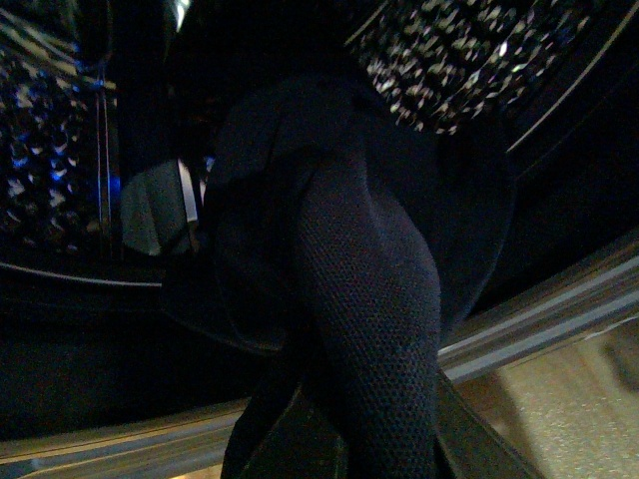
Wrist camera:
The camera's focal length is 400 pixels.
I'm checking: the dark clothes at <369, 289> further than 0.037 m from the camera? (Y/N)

Y

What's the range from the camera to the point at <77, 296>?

0.229 m

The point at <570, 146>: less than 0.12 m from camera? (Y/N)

N

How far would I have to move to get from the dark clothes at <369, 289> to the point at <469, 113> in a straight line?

0.400 m

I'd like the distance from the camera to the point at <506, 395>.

0.537 m

